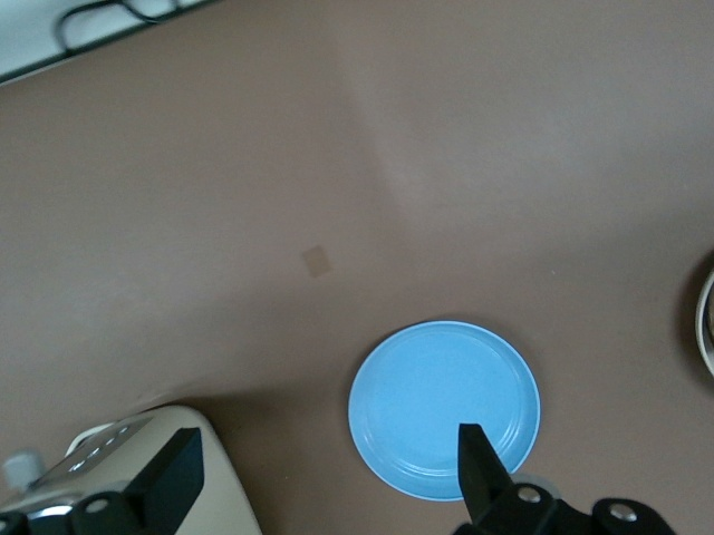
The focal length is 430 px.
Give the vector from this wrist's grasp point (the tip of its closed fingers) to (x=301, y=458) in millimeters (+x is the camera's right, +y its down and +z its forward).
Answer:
(-56, 149, 325)

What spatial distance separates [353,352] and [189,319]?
7.28 inches

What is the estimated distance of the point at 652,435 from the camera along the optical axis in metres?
0.47

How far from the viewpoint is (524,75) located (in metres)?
0.43

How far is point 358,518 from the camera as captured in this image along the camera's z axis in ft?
1.62

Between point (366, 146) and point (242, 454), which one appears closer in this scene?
point (366, 146)

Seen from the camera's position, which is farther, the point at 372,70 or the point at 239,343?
the point at 239,343

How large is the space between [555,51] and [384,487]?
499 millimetres

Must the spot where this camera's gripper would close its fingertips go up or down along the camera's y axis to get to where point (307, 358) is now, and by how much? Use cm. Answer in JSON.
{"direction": "down", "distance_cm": 3.2}

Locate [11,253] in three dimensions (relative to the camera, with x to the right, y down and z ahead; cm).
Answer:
(-38.8, -2.1, 47.7)

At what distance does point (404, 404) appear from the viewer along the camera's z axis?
470 mm

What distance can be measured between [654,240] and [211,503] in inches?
20.39

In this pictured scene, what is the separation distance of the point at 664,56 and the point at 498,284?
0.910 ft

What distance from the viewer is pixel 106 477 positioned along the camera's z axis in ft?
1.10

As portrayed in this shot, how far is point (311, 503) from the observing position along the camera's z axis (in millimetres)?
494

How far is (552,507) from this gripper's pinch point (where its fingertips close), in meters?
0.09

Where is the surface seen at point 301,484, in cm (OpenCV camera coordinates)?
(-6.7, 24.3, 49.2)

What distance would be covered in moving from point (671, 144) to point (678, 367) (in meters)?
0.23

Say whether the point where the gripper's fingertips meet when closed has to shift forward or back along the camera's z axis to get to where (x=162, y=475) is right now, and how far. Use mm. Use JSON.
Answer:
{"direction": "back", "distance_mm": 46}

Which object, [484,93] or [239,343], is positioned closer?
[484,93]

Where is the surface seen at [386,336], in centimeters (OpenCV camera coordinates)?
(2.8, 6.9, 46.9)

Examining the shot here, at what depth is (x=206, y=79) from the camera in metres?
0.45

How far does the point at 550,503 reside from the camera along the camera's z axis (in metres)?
0.10

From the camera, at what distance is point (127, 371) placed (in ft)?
1.59
